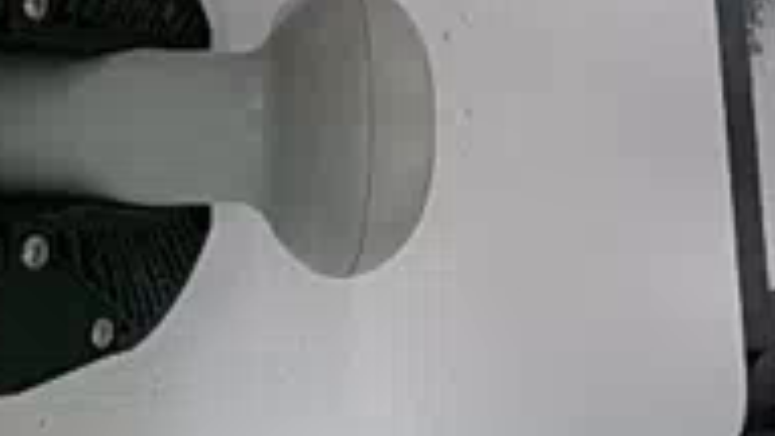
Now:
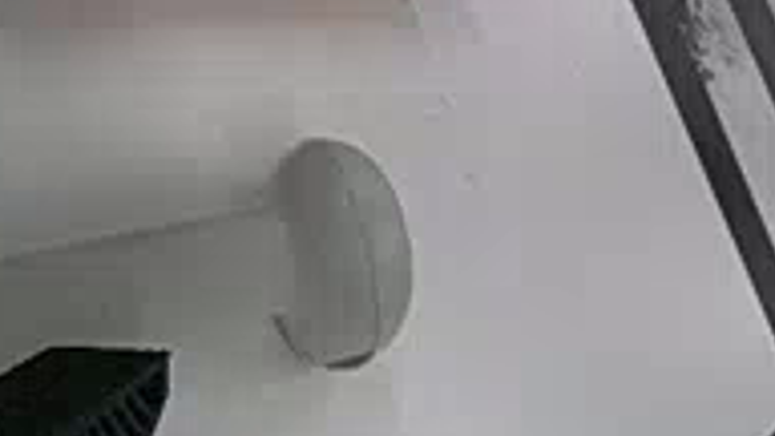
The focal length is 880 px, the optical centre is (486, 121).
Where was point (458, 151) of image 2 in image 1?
[463, 80]
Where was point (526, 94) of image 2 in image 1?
[562, 35]
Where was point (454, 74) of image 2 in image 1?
out of view
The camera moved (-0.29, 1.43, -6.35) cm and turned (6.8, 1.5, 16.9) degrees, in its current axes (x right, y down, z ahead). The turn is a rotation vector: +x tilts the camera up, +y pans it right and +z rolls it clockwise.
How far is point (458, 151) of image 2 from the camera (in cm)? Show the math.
In image 1: (463, 80)
Lens distortion: small
With the camera's turn undone = (463, 80) rotated by (-6.8, -1.5, -16.9) degrees = (445, 195)
Disparity in y = 195 − 151 = 44 px
Pixels from centre = 195 − 121 = 74 px
Depth = (focal length × move down − pixels from centre × move ahead) / disparity = (880 × 1.43 − 74 × (-6.35)) / 44 = (1258.4 − (-469.9)) / 44 = 1728.3 / 44 = 39.3 cm
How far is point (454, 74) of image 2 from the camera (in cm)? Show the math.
In image 1: out of view, so can't triangulate
Depth ≈ 41.4 cm
